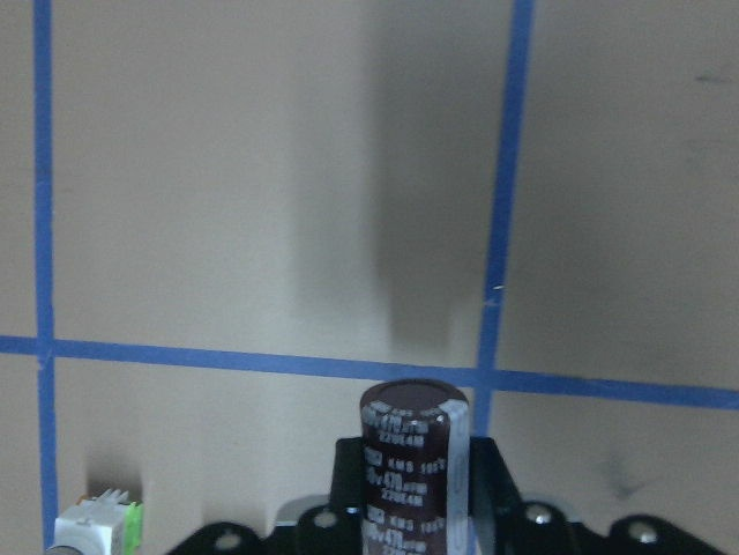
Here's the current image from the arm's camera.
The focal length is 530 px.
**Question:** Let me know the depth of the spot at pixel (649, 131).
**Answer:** 0.245 metres

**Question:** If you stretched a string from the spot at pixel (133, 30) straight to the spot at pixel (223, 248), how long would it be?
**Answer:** 0.113 metres

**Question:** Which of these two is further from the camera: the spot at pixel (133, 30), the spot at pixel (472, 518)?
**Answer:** The spot at pixel (133, 30)

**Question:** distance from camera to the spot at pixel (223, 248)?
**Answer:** 0.265 metres

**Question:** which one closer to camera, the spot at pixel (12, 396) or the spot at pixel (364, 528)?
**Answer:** The spot at pixel (364, 528)

